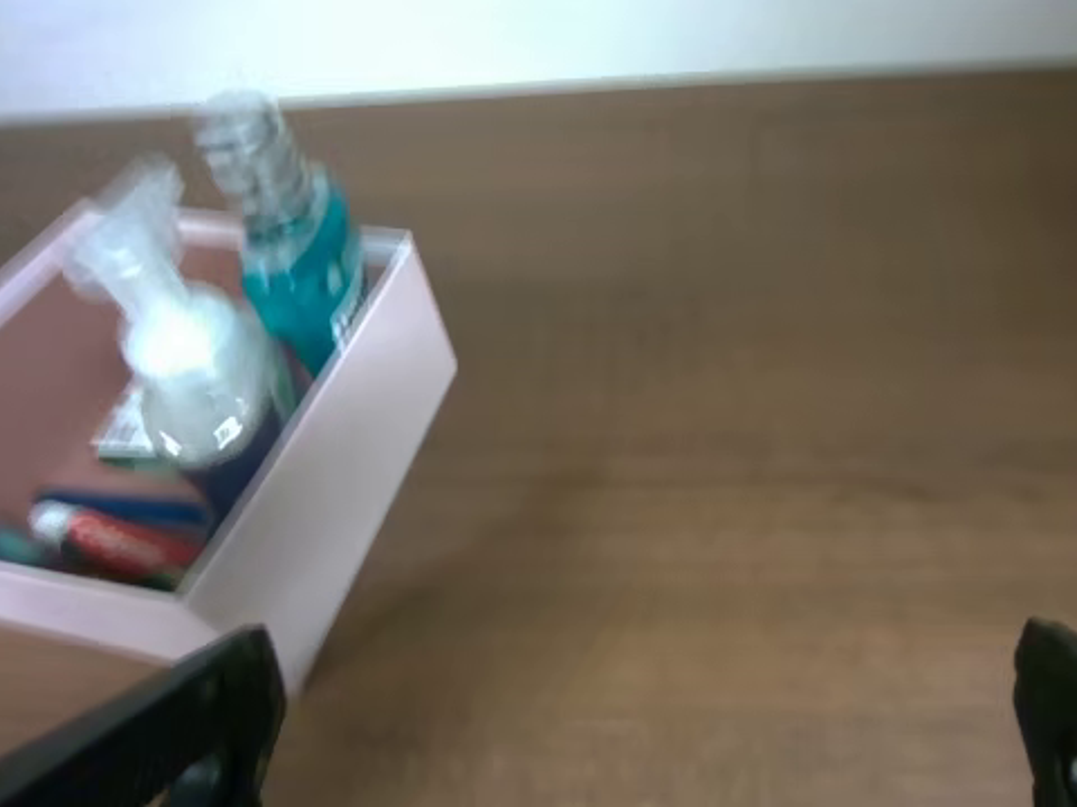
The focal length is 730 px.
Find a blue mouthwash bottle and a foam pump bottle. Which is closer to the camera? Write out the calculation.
Blue mouthwash bottle: at (306, 288), depth ≈ 29.3 cm
Foam pump bottle: at (196, 346), depth ≈ 26.5 cm
Compare the depths: 26.5 < 29.3
Answer: foam pump bottle
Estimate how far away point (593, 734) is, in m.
0.289
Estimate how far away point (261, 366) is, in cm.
28.6
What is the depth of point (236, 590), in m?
0.257
